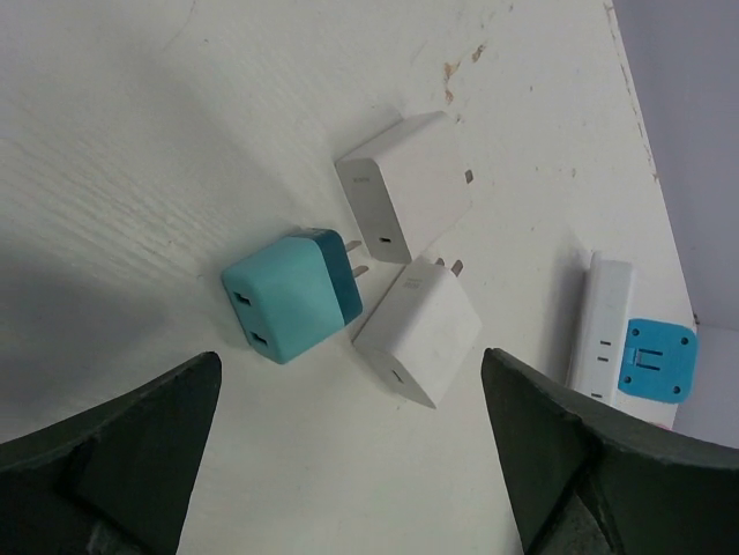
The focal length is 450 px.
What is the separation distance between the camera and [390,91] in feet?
0.749

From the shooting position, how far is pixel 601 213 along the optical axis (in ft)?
1.439

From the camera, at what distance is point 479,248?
0.299 meters

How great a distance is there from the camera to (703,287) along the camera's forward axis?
76.0 cm

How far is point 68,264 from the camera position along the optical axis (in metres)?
0.141

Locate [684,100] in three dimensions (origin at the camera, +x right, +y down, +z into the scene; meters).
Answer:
(0.337, -0.199, 0.488)

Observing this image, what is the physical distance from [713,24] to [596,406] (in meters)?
0.493

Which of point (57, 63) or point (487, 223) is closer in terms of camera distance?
point (57, 63)

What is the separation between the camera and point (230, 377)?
18.4cm

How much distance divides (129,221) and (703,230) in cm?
74.6

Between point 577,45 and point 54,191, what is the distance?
15.29 inches

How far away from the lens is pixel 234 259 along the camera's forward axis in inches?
7.07

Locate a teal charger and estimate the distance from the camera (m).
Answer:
(290,295), 0.170 m

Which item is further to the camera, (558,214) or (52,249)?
(558,214)

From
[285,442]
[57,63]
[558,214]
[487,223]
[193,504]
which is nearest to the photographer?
[57,63]

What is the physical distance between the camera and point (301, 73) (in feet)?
0.628

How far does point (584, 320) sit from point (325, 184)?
0.858 feet

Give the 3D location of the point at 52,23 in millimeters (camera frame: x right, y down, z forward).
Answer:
(-96, -76, 132)
